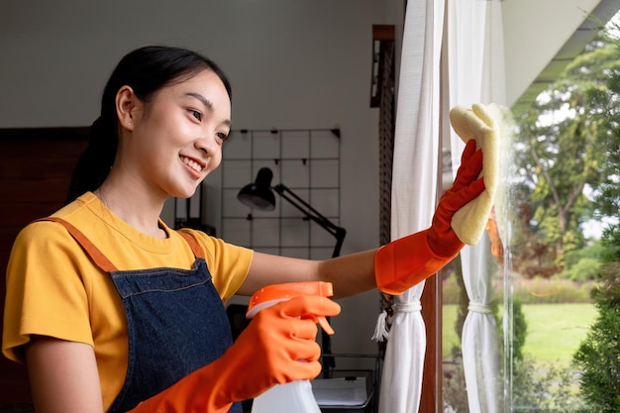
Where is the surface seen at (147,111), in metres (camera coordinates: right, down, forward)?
(-0.25, -0.15, 1.05)

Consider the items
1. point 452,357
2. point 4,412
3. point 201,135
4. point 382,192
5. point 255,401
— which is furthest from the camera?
point 4,412

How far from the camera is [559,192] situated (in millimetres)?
2369

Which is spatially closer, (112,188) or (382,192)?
(112,188)

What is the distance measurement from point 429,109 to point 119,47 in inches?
127

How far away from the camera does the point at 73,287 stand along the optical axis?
2.96 feet

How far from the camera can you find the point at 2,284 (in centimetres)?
429

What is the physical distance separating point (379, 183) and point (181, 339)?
2.64m

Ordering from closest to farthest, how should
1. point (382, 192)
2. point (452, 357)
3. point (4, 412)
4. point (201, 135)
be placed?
point (201, 135) < point (452, 357) < point (382, 192) < point (4, 412)

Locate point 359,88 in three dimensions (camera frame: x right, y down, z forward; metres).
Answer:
(0.29, -0.70, 4.04)

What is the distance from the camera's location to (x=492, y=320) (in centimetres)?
151

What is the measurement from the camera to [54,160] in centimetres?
428

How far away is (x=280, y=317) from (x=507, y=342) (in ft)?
3.11

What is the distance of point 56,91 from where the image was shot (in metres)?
4.21

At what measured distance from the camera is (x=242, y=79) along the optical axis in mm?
4117

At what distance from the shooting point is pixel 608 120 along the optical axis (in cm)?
150

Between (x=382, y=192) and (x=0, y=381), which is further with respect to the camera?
(x=0, y=381)

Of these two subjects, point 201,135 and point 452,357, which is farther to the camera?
point 452,357

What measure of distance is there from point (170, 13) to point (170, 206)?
47.4 inches

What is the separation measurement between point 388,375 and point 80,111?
3288 millimetres

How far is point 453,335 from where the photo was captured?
1649mm

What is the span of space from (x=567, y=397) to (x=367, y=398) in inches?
25.2

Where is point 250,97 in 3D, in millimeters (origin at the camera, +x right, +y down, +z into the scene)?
(-364, -661, 4109)
